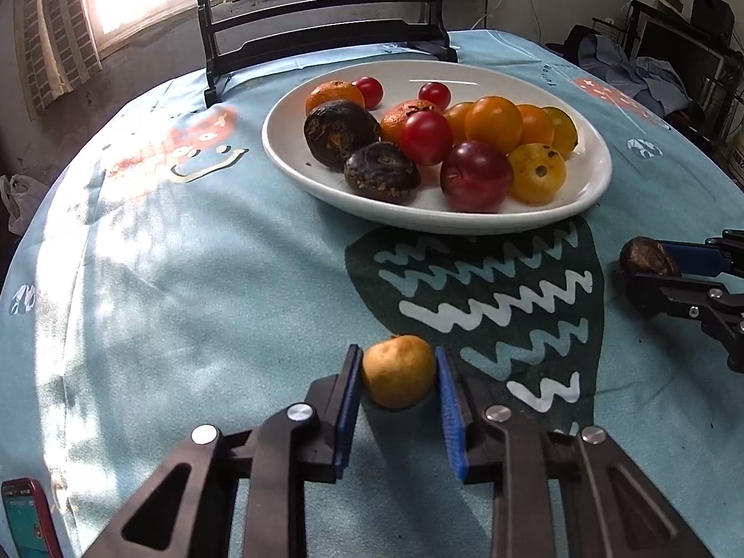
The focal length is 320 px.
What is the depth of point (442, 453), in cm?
10.4
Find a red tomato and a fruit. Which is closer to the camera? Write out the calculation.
Red tomato: pixel (424, 142), depth ≈ 16.3 cm
Fruit: pixel (398, 367), depth ≈ 10.5 cm
Compare the depths: 10.5 < 16.3
Closer to the camera: fruit
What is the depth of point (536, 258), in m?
0.166
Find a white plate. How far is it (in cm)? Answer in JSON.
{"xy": [401, 79], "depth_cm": 28.3}
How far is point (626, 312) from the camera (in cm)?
14.2
